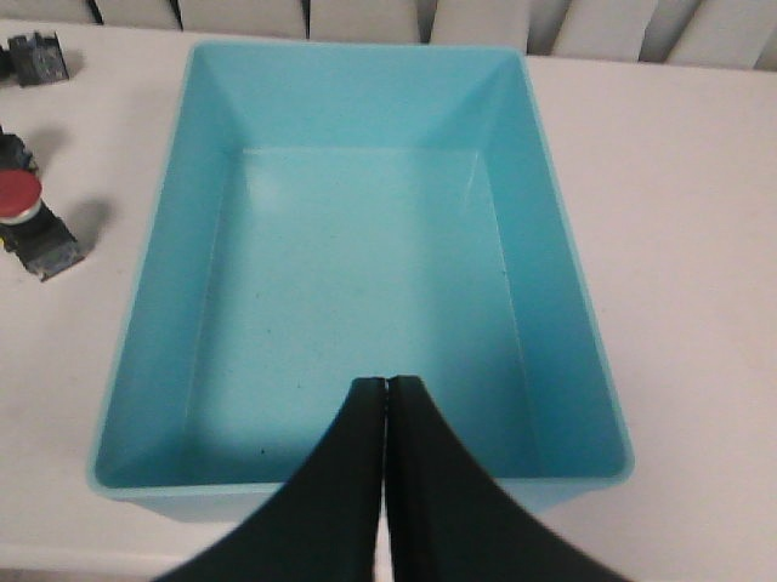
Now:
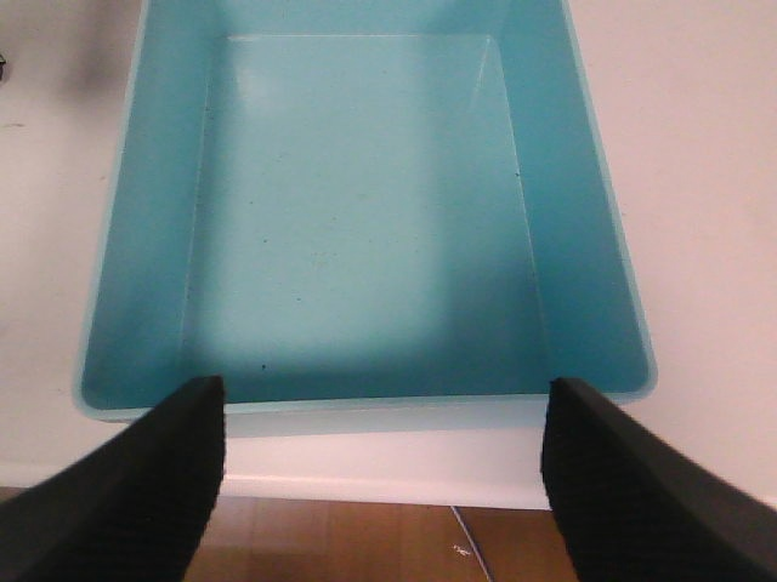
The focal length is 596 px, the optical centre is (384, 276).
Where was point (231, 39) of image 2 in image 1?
[245, 152]
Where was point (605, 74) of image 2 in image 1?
[581, 185]
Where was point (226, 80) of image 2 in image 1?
[239, 186]
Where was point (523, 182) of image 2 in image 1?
[509, 280]
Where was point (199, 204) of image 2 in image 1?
[209, 296]
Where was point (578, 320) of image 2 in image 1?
[561, 408]
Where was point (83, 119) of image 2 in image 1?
[106, 219]
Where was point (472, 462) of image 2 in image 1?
hidden
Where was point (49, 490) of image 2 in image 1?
on the gripper
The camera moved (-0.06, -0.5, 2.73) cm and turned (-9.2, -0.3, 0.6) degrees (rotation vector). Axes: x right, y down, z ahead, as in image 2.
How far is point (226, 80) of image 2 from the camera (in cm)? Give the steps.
Match in image 1: (239, 186)
Lens distortion: small
Without the rotation = (239, 186) rotated by (9.2, 0.3, -0.6) degrees = (235, 87)
Disparity in x = 235 − 226 = 9 px, too small to triangulate
Depth ≈ 43.2 cm
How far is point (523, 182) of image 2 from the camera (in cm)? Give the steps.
Match in image 1: (509, 280)
Lens distortion: small
Without the rotation = (509, 280) rotated by (9.2, 0.3, -0.6) degrees = (513, 182)
Disparity in x = 513 − 523 = -10 px
Pixels from centre = 513 − 384 = 129 px
Depth = (focal length × move right − pixels from centre × move ahead) / disparity = (596 × (-0.06) − 129 × 2.73) / (-10) = (-35.76 − 352.17) / (-10) = -387.93 / (-10) = 38.8 cm
